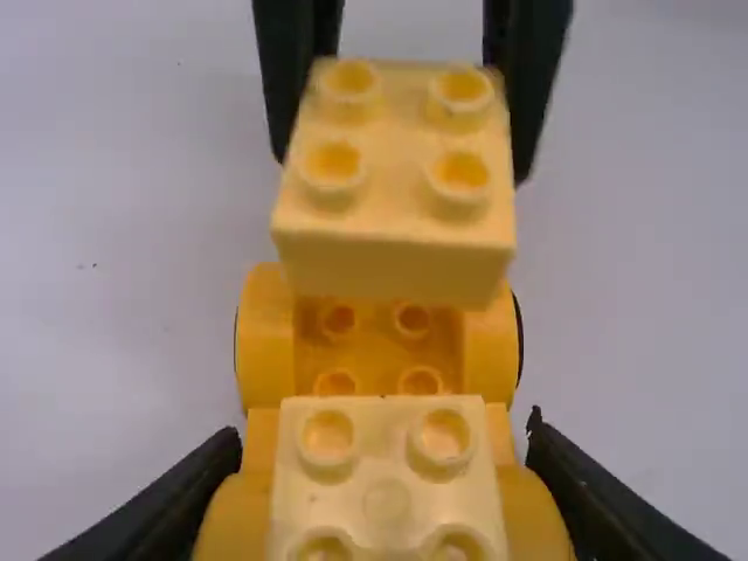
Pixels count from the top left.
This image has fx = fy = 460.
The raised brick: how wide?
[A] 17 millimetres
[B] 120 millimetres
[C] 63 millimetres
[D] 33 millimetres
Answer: D
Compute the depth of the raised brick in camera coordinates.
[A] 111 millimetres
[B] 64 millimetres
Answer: B
